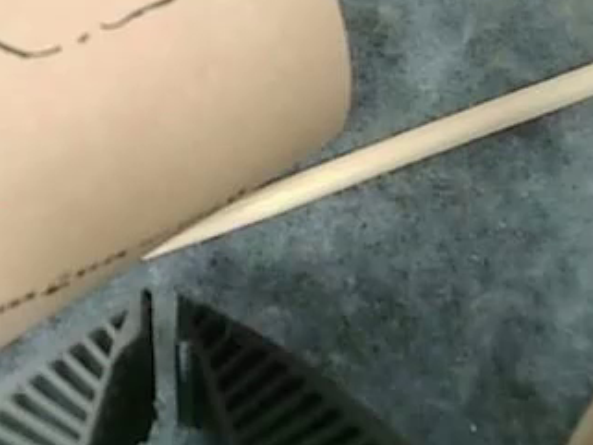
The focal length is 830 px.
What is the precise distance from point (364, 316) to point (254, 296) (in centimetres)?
2.1

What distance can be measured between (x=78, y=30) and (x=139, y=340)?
0.04m

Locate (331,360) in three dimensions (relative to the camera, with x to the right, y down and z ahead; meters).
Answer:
(0.006, 0.026, 0.158)

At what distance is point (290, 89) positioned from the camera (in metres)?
0.12

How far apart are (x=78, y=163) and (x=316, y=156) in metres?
0.06

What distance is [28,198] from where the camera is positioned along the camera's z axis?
10.2 cm

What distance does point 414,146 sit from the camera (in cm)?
15.6

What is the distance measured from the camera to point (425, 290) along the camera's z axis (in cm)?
16.1

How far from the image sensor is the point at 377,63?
0.524 ft

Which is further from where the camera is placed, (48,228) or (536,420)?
(536,420)

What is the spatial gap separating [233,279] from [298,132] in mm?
41

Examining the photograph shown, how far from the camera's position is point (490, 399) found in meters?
0.16

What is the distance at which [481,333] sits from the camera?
0.532 ft

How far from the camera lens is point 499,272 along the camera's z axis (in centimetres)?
16.3

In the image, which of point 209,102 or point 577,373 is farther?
point 577,373

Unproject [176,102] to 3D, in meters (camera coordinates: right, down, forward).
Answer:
(-0.016, -0.016, 0.109)

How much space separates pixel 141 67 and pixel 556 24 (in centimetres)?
9.3

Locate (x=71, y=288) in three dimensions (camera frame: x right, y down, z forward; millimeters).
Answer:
(-31, 9, 115)

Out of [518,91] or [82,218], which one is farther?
[518,91]

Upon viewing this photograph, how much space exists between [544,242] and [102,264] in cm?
8.8

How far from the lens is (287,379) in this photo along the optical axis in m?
0.11
